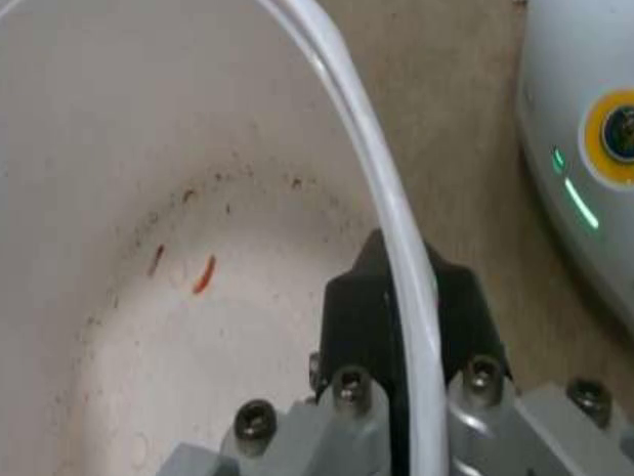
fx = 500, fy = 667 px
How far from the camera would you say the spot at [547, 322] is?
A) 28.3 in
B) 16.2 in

A) 28.3 in

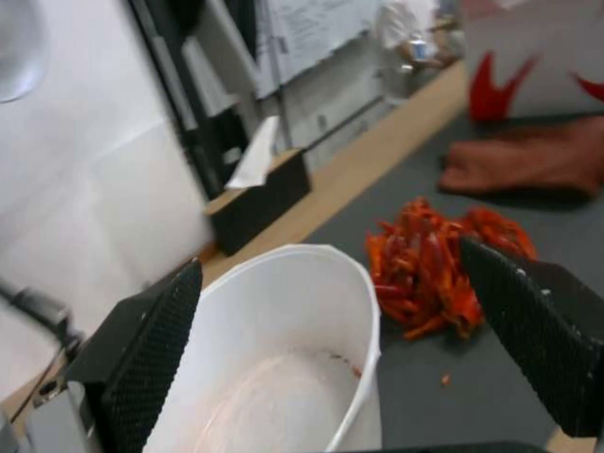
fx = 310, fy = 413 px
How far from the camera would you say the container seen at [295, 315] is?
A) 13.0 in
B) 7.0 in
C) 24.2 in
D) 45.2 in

A) 13.0 in

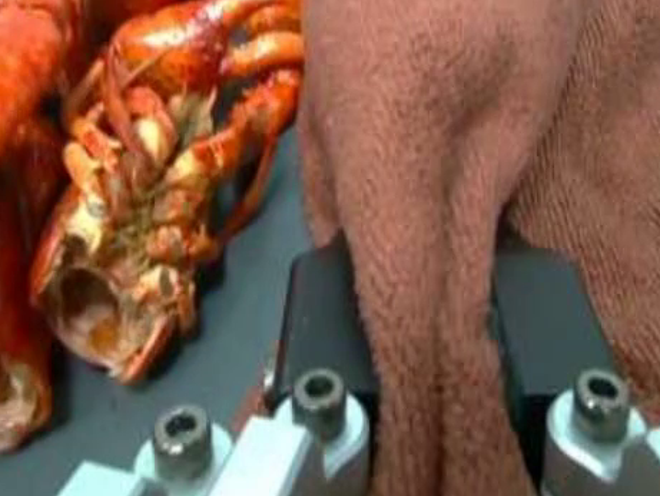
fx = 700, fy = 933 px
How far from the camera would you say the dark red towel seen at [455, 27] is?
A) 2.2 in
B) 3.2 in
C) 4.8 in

C) 4.8 in

